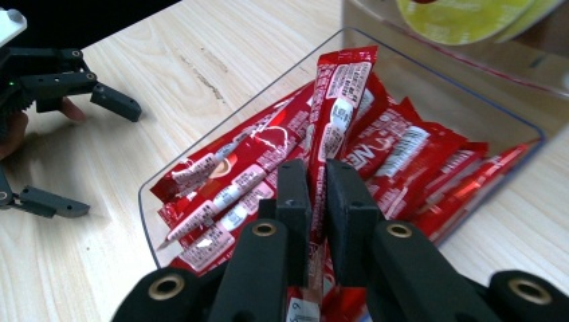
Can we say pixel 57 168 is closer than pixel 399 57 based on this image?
No

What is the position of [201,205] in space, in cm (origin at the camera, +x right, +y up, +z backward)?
(-3.9, -2.1, -13.8)

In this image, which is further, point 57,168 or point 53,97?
point 57,168

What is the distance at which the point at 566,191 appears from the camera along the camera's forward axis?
0.19 meters

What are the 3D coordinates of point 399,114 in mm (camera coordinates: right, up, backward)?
(64, 26, -161)

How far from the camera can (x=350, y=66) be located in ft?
0.36

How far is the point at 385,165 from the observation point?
0.14m

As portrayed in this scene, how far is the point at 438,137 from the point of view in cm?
14.4

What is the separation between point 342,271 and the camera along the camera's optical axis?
0.07 metres

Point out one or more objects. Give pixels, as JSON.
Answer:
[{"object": "tray", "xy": [150, 201]}]

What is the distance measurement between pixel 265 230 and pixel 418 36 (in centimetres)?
11.9

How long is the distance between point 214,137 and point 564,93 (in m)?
0.22

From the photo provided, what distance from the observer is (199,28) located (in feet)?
1.15

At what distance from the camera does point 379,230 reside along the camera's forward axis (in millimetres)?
68

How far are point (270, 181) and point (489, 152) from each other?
0.11 meters

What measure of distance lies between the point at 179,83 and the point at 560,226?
0.33 metres

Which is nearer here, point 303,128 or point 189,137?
point 303,128

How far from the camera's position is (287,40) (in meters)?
0.32
